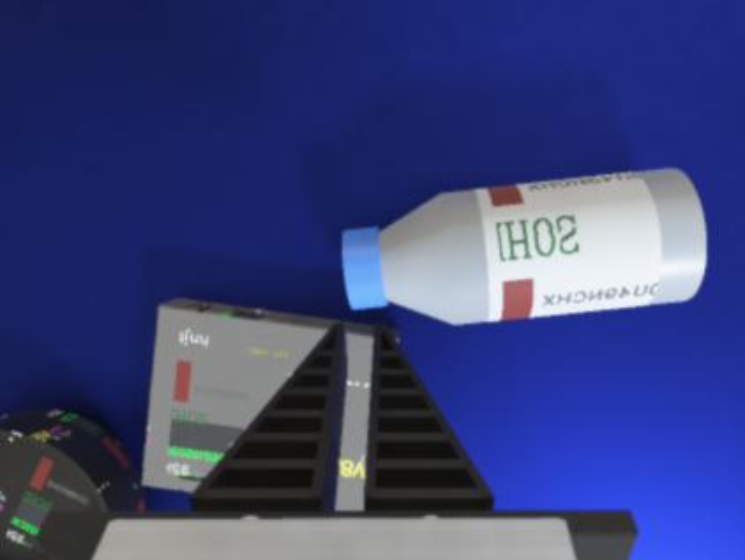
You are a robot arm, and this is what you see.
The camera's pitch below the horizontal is 83 degrees.
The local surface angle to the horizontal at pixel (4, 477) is 0 degrees.
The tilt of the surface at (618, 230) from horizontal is 12 degrees.
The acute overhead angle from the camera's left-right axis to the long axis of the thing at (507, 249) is 7 degrees.
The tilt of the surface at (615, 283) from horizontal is 32 degrees.
